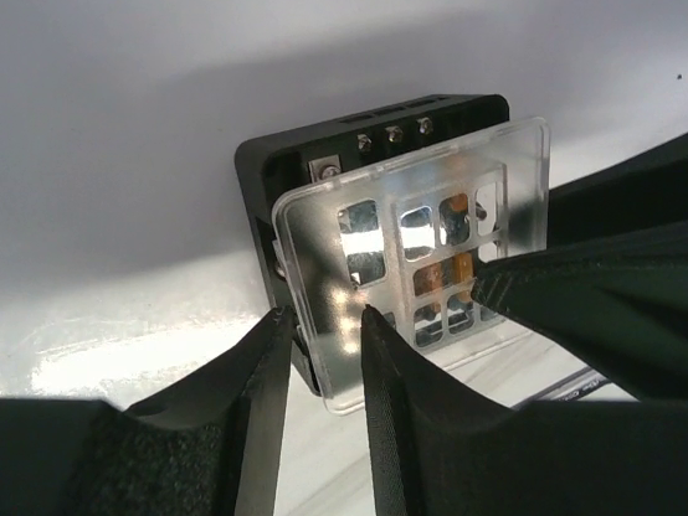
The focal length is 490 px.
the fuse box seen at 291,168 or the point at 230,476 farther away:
the fuse box seen at 291,168
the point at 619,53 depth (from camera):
9 in
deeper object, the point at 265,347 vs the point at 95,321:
the point at 95,321
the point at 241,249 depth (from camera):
7 in
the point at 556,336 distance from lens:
6 in
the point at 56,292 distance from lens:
6 in
